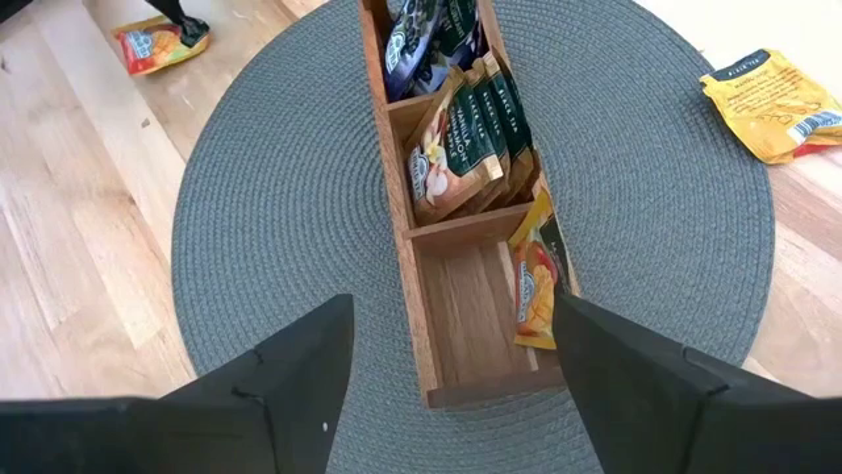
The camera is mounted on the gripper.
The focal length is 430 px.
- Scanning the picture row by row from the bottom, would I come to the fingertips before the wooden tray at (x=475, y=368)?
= no
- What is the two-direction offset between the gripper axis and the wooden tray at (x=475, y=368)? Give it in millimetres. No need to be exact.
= right: 20 / down: 88
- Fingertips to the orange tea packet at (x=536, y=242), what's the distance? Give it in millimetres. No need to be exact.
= 100
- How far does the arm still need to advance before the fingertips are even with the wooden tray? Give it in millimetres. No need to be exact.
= 93
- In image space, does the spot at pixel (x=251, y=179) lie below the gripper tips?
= no
